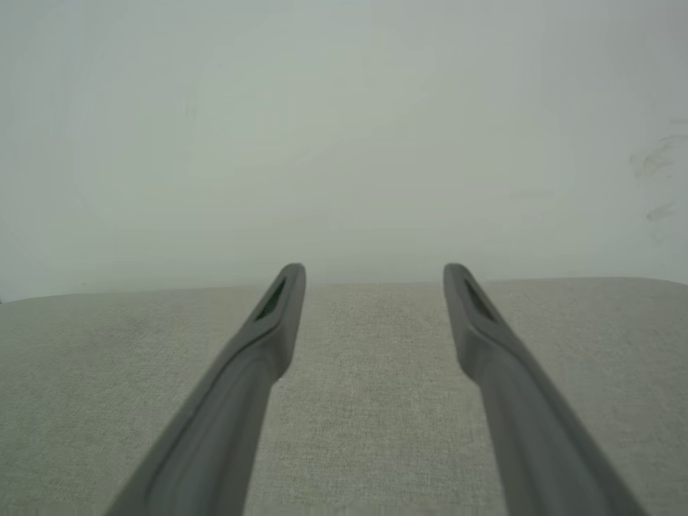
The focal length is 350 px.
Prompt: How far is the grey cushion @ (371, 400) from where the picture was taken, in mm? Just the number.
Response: 285

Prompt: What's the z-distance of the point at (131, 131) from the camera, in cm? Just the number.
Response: 63.3

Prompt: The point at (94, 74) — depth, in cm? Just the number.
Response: 60.1

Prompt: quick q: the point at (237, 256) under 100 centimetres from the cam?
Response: Yes.

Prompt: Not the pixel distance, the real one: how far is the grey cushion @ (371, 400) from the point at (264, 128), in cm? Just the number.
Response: 47.1

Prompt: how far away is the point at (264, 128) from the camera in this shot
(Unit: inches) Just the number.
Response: 23.0

